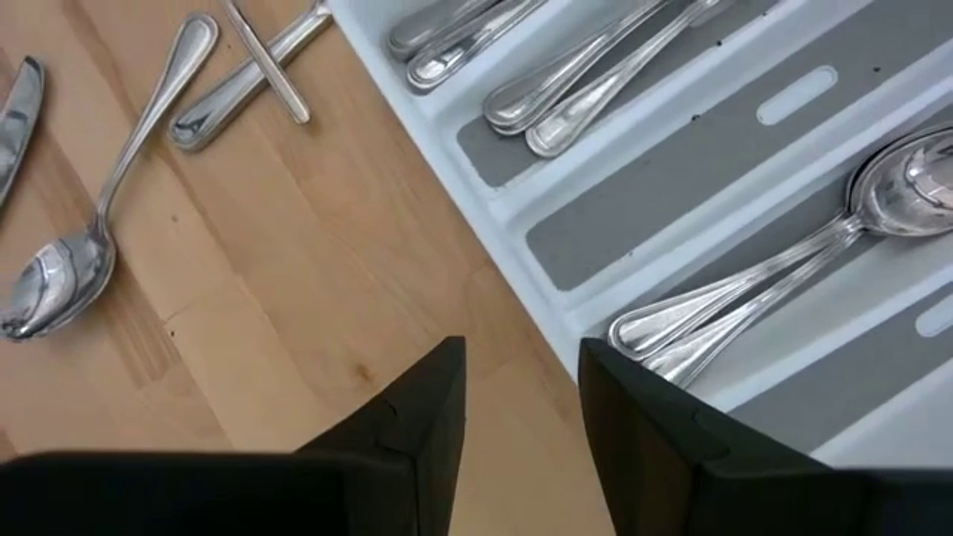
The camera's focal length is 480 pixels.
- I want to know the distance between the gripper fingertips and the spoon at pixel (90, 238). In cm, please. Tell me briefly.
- My estimate: 23.7 cm.
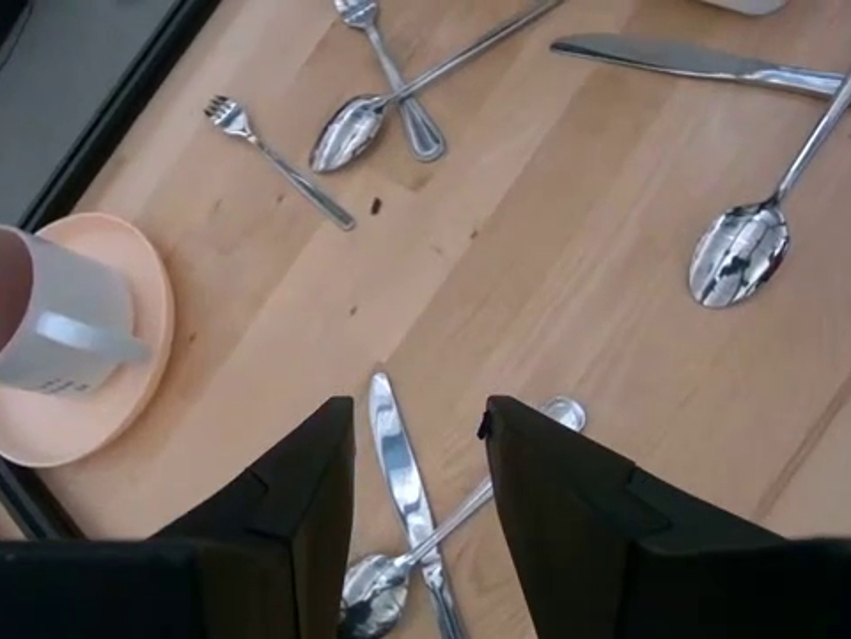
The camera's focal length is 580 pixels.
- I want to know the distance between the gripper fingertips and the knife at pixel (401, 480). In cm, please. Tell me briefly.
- My estimate: 21.5 cm.
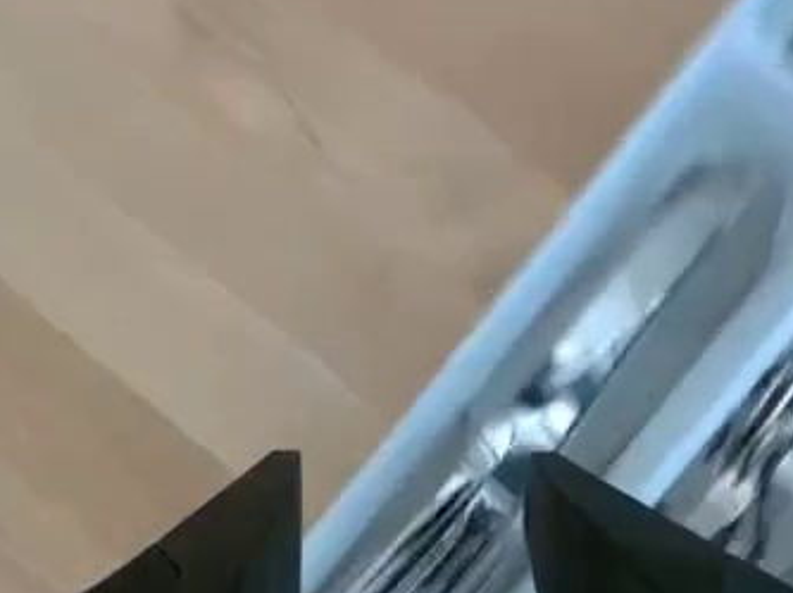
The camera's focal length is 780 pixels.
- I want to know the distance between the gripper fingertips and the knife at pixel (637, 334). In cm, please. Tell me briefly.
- My estimate: 13.3 cm.
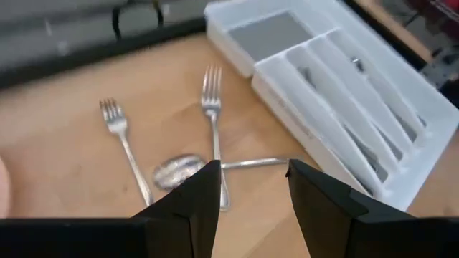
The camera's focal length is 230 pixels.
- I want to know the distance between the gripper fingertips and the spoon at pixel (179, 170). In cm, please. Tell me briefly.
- My estimate: 17.1 cm.
